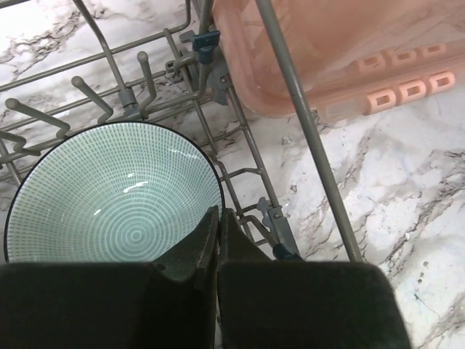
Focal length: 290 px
sideways move to the teal bowl at (123,189): 72 millimeters left
the teal bowl at (123,189) depth estimate: 201 millimeters
